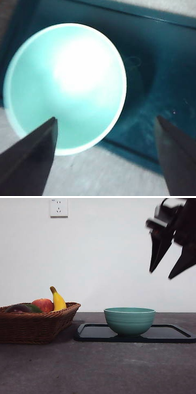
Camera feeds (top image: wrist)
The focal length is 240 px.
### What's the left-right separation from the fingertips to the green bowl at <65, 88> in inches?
1.8 inches left.

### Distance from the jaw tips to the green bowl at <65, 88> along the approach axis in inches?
5.9 inches.

